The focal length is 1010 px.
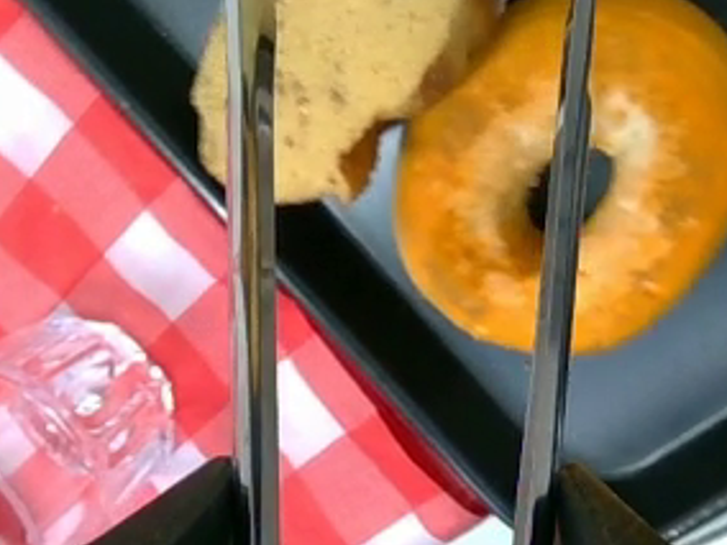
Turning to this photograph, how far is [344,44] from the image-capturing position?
233 mm

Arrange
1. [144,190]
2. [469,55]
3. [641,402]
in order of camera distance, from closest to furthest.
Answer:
[469,55], [641,402], [144,190]

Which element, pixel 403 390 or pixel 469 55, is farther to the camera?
pixel 403 390

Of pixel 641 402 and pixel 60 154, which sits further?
pixel 60 154

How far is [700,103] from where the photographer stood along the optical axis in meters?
0.228

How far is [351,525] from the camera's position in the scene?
0.330 m

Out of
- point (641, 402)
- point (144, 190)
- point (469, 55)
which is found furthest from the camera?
point (144, 190)

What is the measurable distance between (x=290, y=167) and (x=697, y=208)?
0.320 feet

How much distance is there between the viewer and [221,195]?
0.960 ft

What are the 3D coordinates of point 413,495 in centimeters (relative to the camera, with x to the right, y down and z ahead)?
(1.6, 7.1, 31.7)

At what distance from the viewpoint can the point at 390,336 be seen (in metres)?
0.304

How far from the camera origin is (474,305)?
0.262m

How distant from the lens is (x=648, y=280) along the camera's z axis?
0.244 metres

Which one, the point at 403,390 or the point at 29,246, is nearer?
the point at 403,390

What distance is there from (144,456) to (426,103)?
17.7 centimetres

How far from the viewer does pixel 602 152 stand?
0.246 m

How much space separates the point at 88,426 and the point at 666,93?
196 millimetres

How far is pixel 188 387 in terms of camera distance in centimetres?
34.4

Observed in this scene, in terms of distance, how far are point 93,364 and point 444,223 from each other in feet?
0.452

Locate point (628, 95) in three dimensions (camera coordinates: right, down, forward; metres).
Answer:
(0.061, -0.040, 0.231)

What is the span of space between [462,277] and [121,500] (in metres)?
0.154

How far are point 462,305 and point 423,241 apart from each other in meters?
0.020

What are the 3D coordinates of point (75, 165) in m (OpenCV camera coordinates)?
(-0.089, -0.033, 0.323)
